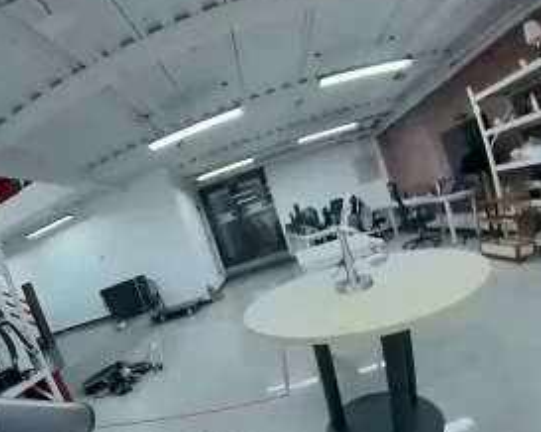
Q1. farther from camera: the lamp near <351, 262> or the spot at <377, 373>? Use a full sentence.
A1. Of the lamp near <351, 262> and the spot at <377, 373>, the one with the larger depth is the spot at <377, 373>.

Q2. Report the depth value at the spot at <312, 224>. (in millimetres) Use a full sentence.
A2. Along the camera's viewing axis, the spot at <312, 224> is 4989 mm out.

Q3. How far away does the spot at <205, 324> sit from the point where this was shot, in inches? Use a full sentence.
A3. The camera sees the spot at <205, 324> at a depth of 162.9 in.

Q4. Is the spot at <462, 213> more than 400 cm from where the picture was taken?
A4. Yes.

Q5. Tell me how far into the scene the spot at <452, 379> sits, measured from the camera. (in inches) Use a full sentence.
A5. The spot at <452, 379> appears at a camera distance of 57.8 in.

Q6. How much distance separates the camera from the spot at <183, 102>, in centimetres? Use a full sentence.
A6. The spot at <183, 102> sits 384.0 cm from the camera.

